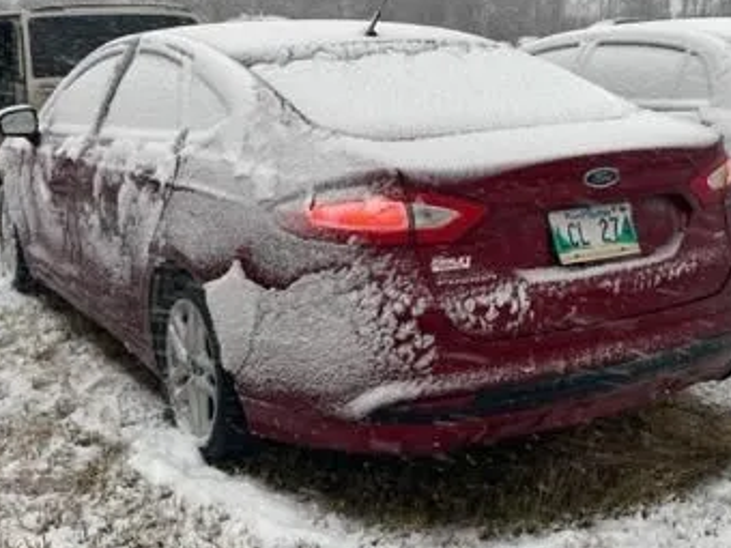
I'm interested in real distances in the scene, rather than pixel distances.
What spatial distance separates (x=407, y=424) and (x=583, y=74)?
3466 millimetres

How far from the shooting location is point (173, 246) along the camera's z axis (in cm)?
350

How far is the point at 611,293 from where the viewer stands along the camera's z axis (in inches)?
118

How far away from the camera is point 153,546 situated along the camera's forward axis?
304cm

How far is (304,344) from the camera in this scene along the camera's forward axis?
9.68ft

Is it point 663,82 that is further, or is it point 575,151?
point 663,82

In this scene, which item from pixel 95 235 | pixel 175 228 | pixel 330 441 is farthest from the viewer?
pixel 95 235

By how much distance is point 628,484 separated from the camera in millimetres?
3280

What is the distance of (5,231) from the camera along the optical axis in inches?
235

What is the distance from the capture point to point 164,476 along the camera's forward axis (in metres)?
3.43

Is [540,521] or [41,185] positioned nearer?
[540,521]

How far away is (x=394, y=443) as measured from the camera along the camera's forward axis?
2850 mm

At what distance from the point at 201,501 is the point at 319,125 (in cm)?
119

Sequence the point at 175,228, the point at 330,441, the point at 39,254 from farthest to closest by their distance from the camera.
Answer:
the point at 39,254
the point at 175,228
the point at 330,441

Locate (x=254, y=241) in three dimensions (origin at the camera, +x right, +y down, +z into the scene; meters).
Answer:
(-0.32, -0.09, 3.07)

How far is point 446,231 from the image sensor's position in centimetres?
279

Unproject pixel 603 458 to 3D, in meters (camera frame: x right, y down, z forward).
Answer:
(0.76, 0.59, 3.46)

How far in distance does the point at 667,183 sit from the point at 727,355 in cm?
59

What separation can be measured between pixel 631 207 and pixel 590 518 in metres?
0.91

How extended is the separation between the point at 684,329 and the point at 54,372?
2.69 m

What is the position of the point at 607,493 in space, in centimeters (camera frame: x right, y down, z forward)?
(73, 66, 323)

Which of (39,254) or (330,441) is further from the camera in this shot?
(39,254)

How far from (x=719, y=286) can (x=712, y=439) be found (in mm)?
606
